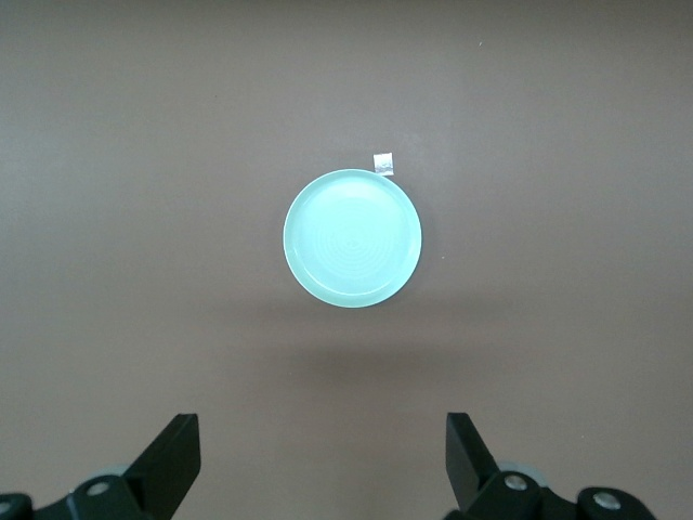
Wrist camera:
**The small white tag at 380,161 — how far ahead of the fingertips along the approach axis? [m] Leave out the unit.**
0.41

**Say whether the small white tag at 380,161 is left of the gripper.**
no

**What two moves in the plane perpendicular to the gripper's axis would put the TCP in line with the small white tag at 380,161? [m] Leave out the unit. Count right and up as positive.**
0.05, 0.16

